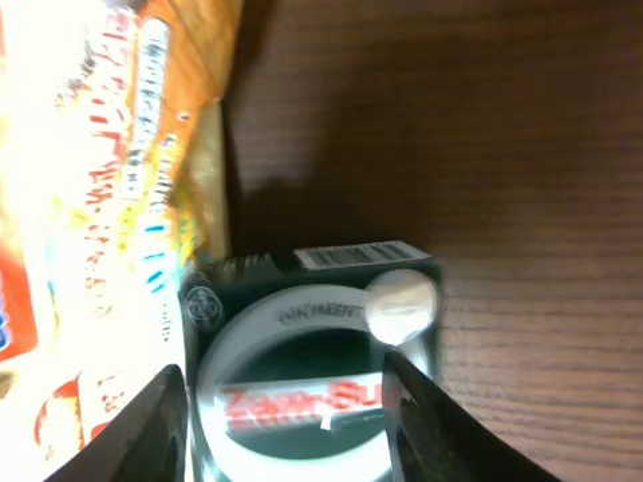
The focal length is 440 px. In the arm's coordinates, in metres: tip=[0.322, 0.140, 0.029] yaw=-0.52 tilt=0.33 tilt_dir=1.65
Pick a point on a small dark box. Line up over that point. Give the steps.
Small dark box: at (311, 315)
Where the gripper would land: (274, 394)
Gap right in the picture ≈ 0.007 m
Gap up in the picture ≈ 0.018 m
Picture right, in the arm's axes = (cos(yaw), sin(yaw)) = (cos(-0.52), sin(-0.52)) = (0.868, -0.497)
Picture up, in the arm's axes = (-sin(yaw), cos(yaw)) = (0.497, 0.868)
Move = gap right × picture right + gap up × picture up = 0.007 × (0.868, -0.497) + 0.018 × (0.497, 0.868) = (0.015, 0.012) m
New position = tip + move = (0.322, 0.140) + (0.015, 0.012) = (0.337, 0.152) m
Length of the move = √(0.015² + 0.012²) = 0.019 m
Lined up already (within 0.02 m)? 0.019 < 0.02, so yes
